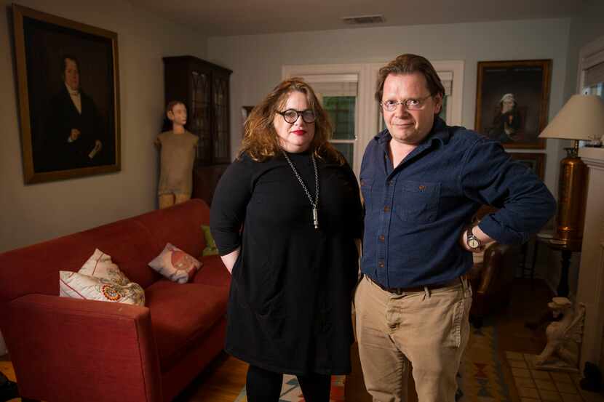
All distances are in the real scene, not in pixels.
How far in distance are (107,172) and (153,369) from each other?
87.0 inches

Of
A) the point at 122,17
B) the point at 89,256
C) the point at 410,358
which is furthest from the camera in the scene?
the point at 122,17

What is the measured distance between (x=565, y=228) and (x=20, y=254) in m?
3.10

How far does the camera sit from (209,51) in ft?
16.9

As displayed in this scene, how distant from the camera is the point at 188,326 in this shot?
7.24 feet

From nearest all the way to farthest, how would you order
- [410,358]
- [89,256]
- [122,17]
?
1. [410,358]
2. [89,256]
3. [122,17]

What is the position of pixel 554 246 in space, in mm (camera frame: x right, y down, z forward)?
(1579, 282, 2773)

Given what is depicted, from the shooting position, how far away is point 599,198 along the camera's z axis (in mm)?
2254

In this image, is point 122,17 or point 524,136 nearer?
point 122,17

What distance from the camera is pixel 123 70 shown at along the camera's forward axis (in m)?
3.72

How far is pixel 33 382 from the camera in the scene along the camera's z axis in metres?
1.99

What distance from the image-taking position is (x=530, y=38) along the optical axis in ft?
14.0

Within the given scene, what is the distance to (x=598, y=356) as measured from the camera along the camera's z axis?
7.72 feet

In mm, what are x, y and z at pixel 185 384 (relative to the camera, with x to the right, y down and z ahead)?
(-572, 904, 2184)

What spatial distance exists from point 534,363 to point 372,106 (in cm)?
302

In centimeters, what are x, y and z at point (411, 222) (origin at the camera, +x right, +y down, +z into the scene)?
(32, 6, 129)

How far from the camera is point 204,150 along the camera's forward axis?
4.54 metres

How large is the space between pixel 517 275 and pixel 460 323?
3587 millimetres

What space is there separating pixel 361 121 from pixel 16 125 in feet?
10.6

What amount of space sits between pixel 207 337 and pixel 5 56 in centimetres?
210

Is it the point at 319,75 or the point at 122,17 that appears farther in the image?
the point at 319,75

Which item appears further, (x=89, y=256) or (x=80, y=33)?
(x=80, y=33)

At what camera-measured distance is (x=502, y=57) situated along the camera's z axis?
436 cm
